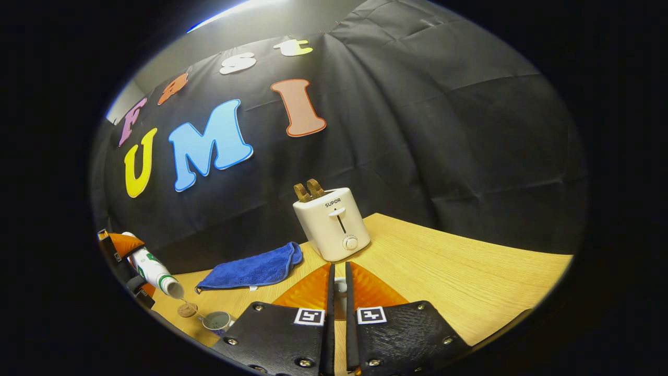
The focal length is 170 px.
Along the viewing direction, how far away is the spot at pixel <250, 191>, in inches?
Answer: 21.9 inches
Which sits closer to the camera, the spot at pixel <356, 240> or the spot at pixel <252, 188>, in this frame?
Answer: The spot at pixel <356, 240>
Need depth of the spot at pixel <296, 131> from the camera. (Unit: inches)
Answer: 24.5 inches
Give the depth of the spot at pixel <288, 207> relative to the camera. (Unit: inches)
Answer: 23.7 inches
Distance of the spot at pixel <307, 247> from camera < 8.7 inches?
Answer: No
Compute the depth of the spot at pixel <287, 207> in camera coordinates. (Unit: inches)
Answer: 23.7 inches
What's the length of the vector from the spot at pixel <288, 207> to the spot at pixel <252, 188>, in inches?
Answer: 6.1 inches
